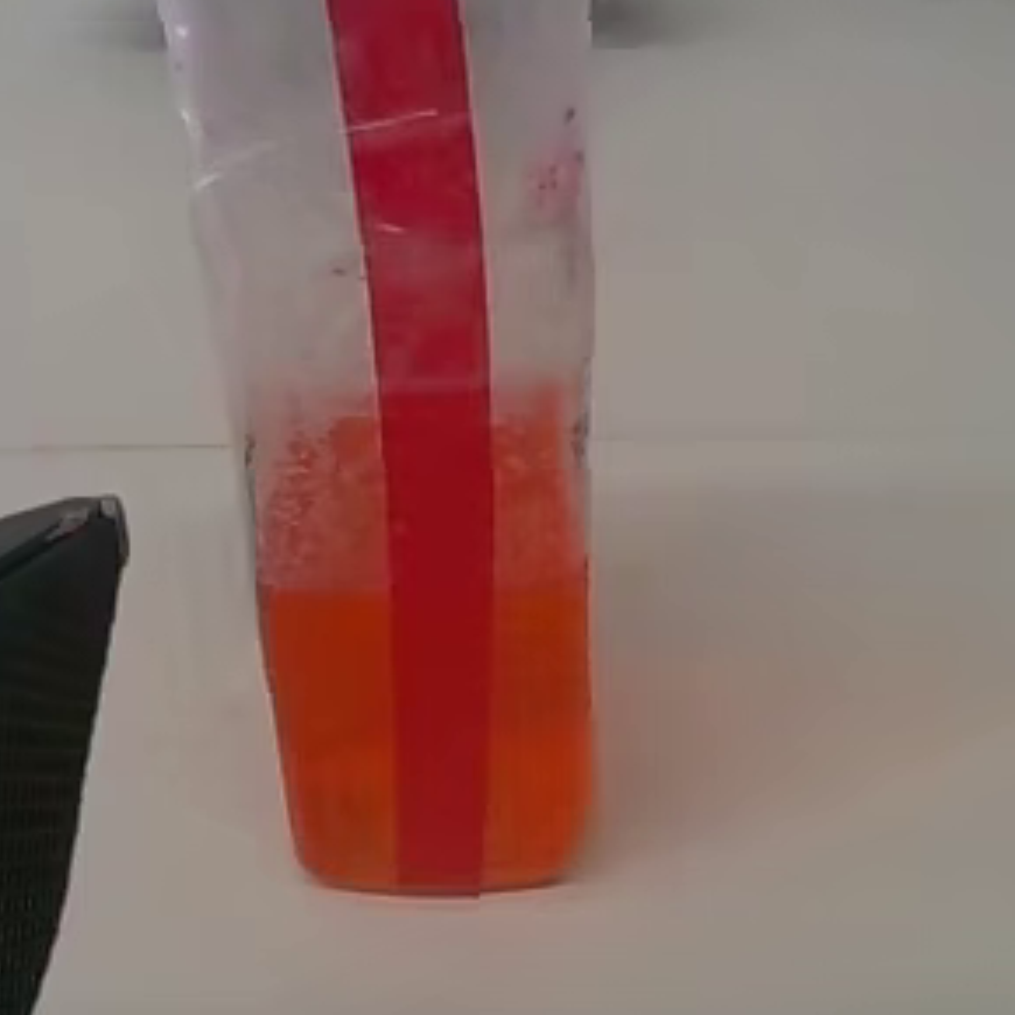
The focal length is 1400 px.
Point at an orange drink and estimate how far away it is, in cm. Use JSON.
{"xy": [411, 729], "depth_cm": 17.4}
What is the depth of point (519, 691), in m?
0.173
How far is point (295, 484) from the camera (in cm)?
15.7
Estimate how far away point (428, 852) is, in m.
0.185
